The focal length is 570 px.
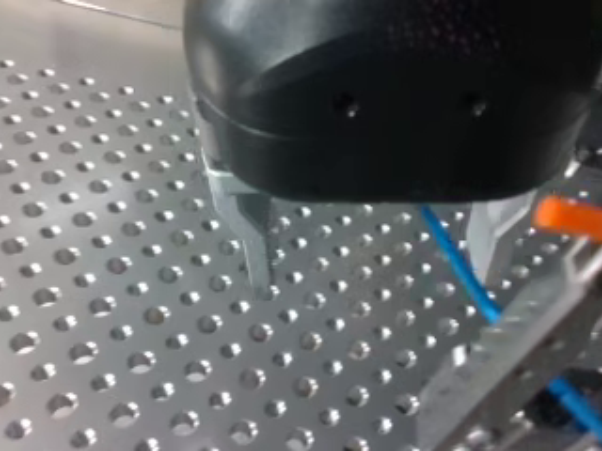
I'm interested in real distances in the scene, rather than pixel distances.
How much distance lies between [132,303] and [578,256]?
0.190m

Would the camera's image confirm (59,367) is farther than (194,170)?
No

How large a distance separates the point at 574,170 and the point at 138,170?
0.249 metres

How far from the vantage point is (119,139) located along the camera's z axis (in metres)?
0.281

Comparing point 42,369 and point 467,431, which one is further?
point 42,369

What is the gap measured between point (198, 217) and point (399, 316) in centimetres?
9.9

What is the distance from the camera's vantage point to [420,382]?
0.223 meters

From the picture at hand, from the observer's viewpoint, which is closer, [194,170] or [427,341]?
[427,341]

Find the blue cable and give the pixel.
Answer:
(465, 277)

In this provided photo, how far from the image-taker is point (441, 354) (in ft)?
0.767

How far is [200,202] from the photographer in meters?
0.265

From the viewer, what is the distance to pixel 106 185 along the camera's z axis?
0.262m

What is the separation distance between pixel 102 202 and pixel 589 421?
0.218 m

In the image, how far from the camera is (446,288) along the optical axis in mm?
260

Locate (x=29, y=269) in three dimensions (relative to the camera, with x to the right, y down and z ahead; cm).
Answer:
(-10.5, 1.7, 22.8)

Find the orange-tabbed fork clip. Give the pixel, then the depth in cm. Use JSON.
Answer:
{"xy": [587, 218], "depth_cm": 5.5}

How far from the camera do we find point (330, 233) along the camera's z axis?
0.876ft

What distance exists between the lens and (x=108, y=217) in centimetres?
24.9

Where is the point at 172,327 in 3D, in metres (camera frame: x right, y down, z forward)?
(-0.049, 0.039, 0.220)
